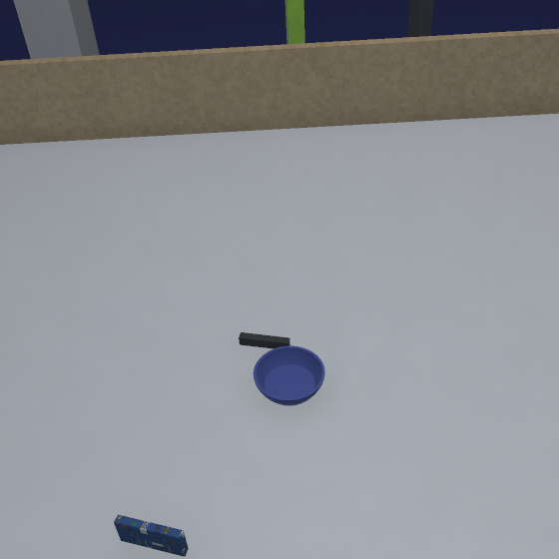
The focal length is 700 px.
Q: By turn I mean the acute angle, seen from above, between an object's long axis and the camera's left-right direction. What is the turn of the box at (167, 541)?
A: About 16 degrees
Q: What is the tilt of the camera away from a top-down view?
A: About 49 degrees
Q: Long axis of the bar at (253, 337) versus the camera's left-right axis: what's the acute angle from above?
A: About 12 degrees
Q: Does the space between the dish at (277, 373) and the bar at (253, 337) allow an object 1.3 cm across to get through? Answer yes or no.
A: Yes
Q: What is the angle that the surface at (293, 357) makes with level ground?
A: About 63 degrees
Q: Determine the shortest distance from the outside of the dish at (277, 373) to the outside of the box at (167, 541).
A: About 19.0 cm
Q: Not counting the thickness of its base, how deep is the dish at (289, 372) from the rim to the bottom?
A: About 2.1 cm
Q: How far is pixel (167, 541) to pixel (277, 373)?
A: About 25.4 cm
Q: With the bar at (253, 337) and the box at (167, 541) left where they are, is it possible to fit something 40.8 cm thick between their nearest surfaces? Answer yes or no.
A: No
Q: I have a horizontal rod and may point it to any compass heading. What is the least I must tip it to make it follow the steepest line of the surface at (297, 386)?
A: About 0 degrees
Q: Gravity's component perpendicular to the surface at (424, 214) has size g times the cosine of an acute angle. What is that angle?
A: About 0 degrees
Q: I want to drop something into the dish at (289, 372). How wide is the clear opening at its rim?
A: About 8.1 cm
